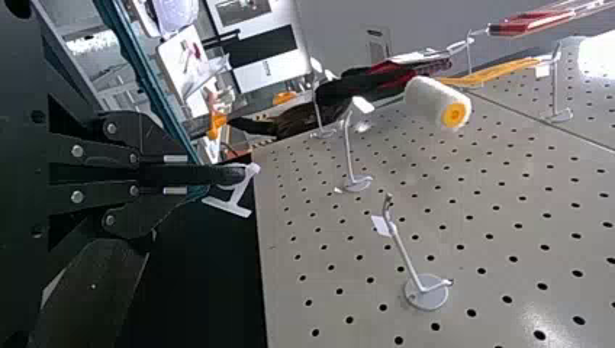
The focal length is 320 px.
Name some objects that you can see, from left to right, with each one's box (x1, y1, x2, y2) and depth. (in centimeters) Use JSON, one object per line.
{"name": "yellow tool", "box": [207, 110, 228, 141], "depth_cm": 50.3}
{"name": "yellow tool", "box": [273, 91, 297, 106], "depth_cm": 50.8}
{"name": "white metal hook", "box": [310, 74, 335, 139], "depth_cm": 55.1}
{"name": "white metal hook", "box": [344, 107, 373, 193], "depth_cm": 40.0}
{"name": "white metal hook", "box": [383, 193, 453, 310], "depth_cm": 25.1}
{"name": "white paint roller", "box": [405, 77, 471, 130], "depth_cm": 29.3}
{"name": "yellow tool", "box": [437, 58, 541, 87], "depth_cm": 35.5}
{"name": "white metal hook", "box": [542, 42, 574, 123], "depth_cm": 41.4}

